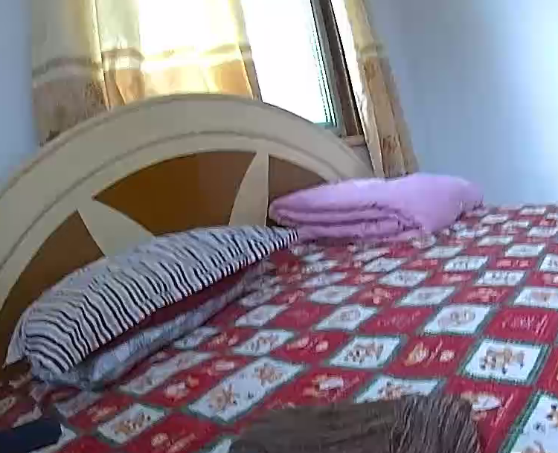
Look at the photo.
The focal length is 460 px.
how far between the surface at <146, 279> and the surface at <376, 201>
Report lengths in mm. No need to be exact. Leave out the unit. 648
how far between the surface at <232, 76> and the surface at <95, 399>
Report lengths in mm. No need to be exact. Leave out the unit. 1150
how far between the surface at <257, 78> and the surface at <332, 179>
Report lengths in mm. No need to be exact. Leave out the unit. 477
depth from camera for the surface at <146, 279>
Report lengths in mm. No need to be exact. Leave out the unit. 799
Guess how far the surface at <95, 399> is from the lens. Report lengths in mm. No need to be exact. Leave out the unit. 645
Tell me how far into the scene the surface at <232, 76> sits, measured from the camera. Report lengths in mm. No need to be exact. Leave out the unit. 1499
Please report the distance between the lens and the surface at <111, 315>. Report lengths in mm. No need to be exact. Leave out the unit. 711
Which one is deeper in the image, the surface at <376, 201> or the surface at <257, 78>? surface at <257, 78>
